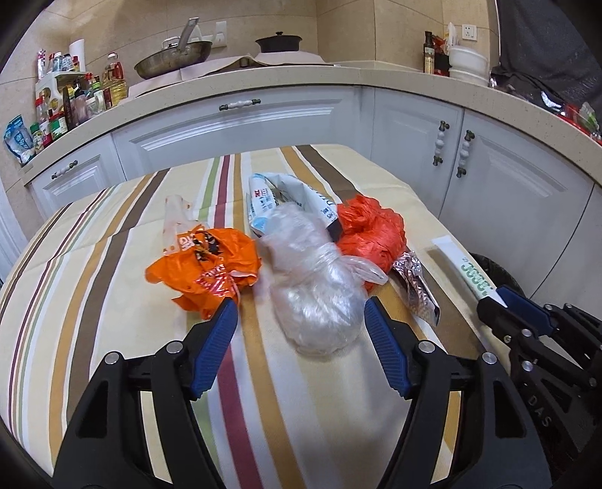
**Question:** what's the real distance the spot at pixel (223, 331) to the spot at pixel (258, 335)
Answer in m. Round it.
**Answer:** approx 0.04 meters

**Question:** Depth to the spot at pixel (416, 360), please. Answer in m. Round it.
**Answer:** I'd say 0.07 meters.

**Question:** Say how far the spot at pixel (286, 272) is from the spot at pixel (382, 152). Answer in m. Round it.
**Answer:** Somewhere around 0.69 meters.

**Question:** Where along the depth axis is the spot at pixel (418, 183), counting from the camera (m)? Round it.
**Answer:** That's 0.58 meters.

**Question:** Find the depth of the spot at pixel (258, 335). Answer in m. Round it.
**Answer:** 0.13 meters or so.

